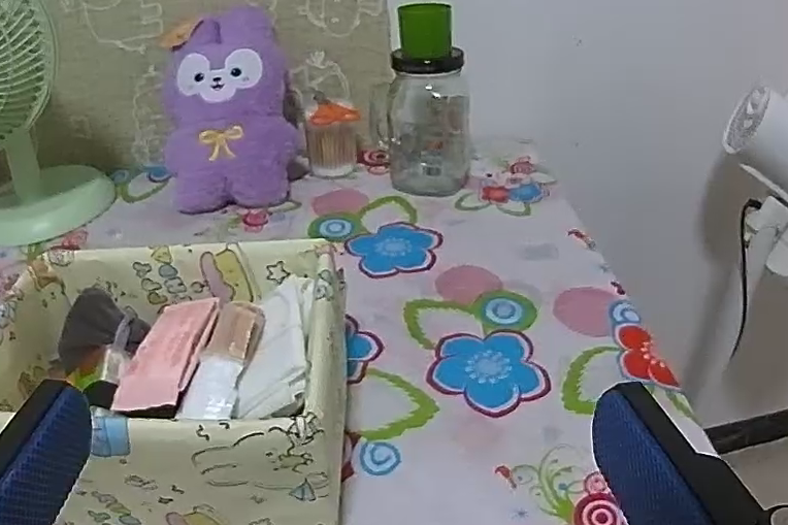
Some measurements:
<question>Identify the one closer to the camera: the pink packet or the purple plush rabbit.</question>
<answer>pink packet</answer>
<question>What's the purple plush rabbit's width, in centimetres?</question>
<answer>11.9</answer>
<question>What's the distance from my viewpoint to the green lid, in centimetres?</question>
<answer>56.5</answer>
